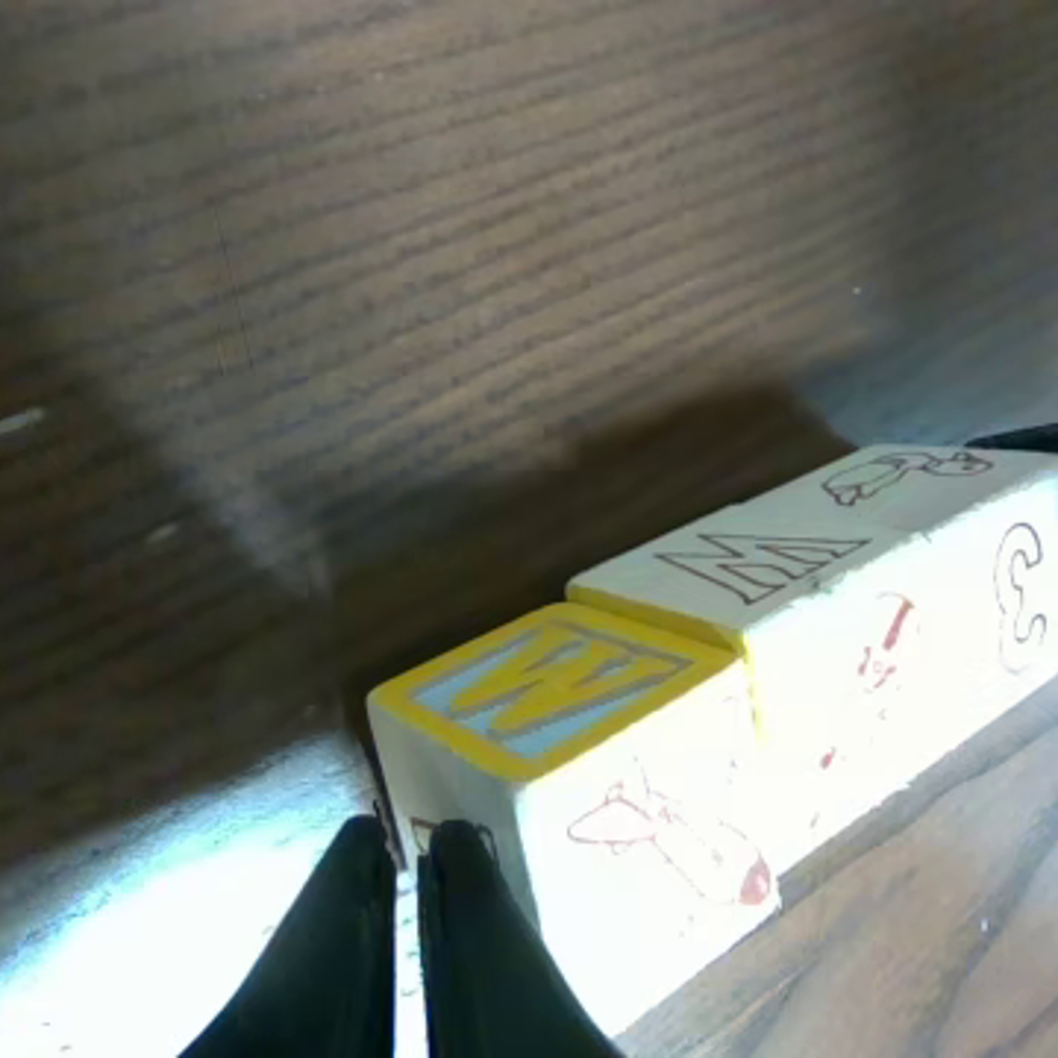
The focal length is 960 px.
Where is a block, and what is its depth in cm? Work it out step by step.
Position in the image: (568, 733)
Endpoints: (508, 627), (679, 982)
Span in the image = √((679 - 508)² + (982 - 627)²) = 394 px
Actual span ≈ 4.0 cm
Distance = focal length × actual span / span in the image = 960 × 4.0 / 394 = 9.7 cm
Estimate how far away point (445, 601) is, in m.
0.115
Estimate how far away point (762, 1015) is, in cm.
15.3
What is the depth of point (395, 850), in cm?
11.5
